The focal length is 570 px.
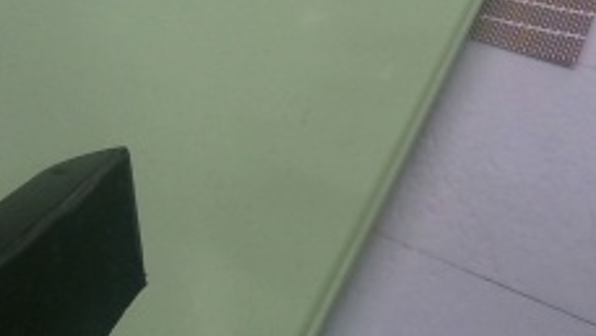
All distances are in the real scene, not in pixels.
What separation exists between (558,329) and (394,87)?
0.103 m

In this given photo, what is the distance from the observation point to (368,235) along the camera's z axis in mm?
186

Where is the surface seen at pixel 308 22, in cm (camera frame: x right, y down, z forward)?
(0.5, -6.3, 24.1)

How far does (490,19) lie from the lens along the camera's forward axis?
220 millimetres

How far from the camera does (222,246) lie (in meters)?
0.202

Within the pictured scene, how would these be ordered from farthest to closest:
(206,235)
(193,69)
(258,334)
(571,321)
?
(193,69) → (206,235) → (258,334) → (571,321)

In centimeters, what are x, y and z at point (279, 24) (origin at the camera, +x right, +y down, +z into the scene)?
(-0.7, -6.2, 24.4)

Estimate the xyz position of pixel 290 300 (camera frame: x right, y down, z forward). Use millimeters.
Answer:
(-2, 42, 187)

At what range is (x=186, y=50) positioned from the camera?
25.1 centimetres

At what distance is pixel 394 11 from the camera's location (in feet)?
0.759

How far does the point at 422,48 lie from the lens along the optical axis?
0.720ft

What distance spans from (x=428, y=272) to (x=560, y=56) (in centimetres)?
9.9

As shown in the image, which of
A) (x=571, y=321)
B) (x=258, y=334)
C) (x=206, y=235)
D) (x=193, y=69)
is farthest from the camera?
(x=193, y=69)

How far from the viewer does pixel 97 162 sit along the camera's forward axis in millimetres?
88

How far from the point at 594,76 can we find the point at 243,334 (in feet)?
0.505

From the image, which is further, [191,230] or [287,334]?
[191,230]

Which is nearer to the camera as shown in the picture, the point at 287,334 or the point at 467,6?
the point at 287,334

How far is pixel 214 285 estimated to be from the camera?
196 millimetres

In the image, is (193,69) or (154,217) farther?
(193,69)

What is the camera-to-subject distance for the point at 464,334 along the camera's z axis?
17.0cm

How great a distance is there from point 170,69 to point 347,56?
3.02 inches

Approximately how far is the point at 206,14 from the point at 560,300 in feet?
0.614

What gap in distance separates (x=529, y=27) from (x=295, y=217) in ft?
0.389
